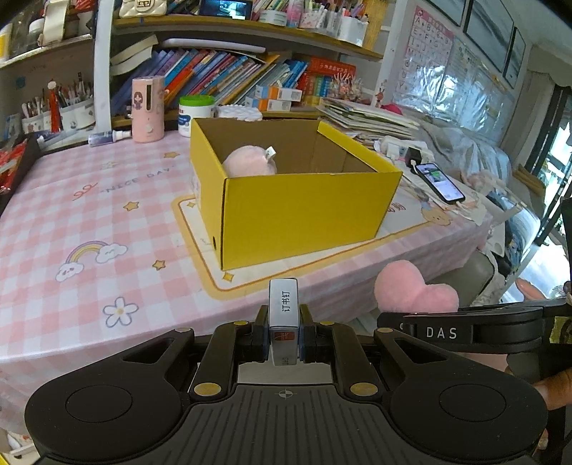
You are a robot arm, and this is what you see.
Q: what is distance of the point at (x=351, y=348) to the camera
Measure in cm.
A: The point at (x=351, y=348) sits about 8.0 cm away.
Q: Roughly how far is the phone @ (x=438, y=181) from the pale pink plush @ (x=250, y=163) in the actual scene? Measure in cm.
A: Just about 55.7 cm.
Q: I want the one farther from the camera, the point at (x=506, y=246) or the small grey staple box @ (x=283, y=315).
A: That would be the point at (x=506, y=246).
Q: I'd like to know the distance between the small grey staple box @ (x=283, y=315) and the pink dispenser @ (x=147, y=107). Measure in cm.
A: Estimated: 61.5 cm.
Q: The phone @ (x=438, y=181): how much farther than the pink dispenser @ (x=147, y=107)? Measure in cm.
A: Depth difference is 12.7 cm.
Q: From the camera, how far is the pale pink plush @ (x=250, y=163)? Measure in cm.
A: It's roughly 31.7 cm from the lens.
